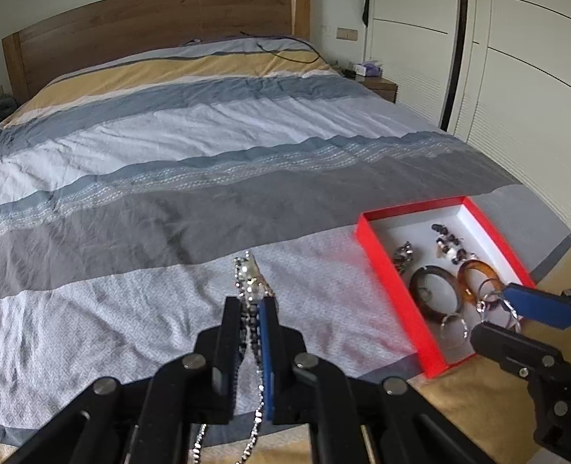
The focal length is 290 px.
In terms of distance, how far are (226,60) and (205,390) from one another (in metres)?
1.359

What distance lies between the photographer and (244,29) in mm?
1364

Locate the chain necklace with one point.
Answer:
[250, 277]

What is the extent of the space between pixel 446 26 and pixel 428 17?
0.141 m

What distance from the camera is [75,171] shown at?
0.463m

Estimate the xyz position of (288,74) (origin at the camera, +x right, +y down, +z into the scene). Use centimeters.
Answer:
(2.8, -67.5, 112.4)

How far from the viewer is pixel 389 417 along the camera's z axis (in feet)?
0.192

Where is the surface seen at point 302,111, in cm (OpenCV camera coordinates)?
(5.2, -32.5, 73.8)

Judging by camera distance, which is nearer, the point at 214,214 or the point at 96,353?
the point at 96,353

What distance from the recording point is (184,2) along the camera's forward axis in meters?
1.138

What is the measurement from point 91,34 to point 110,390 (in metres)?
1.769

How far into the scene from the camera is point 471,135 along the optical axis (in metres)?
1.229

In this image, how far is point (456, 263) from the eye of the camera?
0.339 meters

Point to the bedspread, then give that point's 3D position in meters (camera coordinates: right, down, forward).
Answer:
(103, 251), at (-0.229, 0.026, 0.316)

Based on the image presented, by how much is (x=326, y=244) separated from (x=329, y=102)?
64.6 centimetres

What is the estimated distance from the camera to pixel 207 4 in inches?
46.97

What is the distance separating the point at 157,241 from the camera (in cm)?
33.7

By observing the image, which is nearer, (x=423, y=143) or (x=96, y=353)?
(x=96, y=353)

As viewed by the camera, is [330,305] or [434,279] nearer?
[330,305]
